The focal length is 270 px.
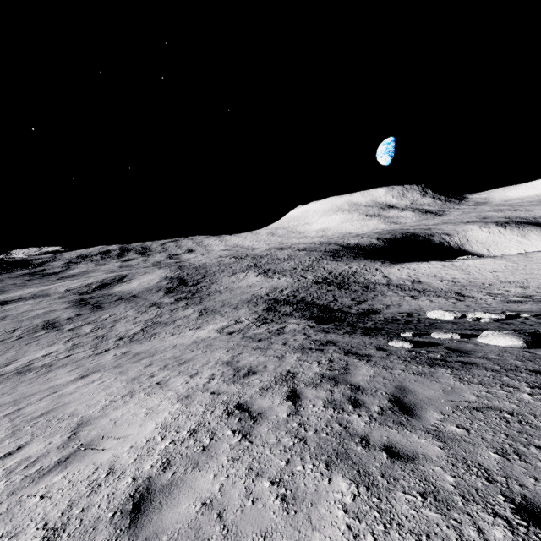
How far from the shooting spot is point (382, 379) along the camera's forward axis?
566 cm

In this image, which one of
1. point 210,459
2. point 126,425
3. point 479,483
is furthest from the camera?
point 126,425

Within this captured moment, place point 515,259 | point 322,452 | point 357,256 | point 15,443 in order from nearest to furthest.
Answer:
point 322,452, point 15,443, point 515,259, point 357,256

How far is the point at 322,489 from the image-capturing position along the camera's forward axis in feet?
9.50

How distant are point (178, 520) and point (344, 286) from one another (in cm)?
3890

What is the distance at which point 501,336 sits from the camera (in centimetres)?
751

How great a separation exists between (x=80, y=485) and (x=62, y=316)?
4024 cm

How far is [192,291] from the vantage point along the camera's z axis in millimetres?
48656

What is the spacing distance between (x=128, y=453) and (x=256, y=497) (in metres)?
2.60

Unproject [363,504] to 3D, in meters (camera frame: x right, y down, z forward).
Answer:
(0.91, 2.28, 2.64)

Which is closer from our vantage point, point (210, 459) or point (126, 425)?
point (210, 459)

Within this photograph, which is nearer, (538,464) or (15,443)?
(538,464)

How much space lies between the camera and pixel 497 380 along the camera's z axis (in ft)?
16.3

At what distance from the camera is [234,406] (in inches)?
209

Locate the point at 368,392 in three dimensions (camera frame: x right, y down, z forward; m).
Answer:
(1.86, 2.31, 5.12)

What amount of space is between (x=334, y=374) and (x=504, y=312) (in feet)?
52.2

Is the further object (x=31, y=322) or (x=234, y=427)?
(x=31, y=322)

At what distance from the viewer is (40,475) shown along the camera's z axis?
4.34 metres

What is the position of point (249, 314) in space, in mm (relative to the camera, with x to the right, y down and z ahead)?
(-2040, 4287, 26641)

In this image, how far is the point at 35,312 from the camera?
3956cm

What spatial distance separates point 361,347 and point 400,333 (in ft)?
11.3

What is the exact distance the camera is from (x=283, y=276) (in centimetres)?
5309

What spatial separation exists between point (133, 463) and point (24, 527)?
1.22 metres
